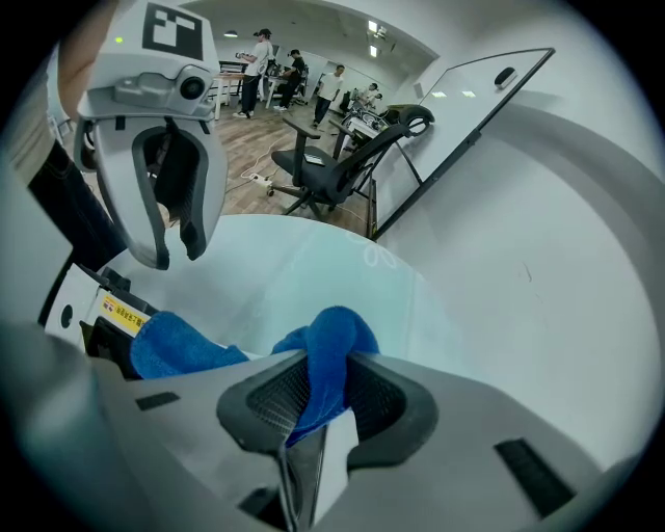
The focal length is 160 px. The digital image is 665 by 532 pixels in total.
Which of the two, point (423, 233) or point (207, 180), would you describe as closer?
point (207, 180)

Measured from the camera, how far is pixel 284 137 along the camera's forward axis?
2075mm

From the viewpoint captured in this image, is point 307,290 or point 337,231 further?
point 337,231

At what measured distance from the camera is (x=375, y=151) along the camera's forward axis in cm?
73.8

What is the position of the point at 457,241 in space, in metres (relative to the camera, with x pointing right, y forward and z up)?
(0.633, 0.659, 0.148)

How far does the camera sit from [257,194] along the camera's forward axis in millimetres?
1273

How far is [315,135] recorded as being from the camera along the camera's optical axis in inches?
26.48

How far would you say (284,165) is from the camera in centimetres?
92.9

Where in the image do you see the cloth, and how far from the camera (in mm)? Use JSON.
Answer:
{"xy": [334, 336], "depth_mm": 107}

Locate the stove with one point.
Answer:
(98,318)

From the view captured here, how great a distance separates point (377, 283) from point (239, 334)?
254 mm

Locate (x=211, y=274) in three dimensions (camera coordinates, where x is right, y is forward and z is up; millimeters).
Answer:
(-167, 187, -5)

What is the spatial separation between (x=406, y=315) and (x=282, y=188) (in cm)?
142.7

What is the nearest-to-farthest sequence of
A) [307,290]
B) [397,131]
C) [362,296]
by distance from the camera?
[307,290] < [362,296] < [397,131]

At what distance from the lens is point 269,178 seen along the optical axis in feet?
4.77

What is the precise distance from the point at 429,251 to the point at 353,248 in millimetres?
723

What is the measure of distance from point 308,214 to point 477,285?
1.32m

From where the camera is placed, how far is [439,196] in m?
0.88

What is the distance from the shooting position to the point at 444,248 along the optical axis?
2.401 feet
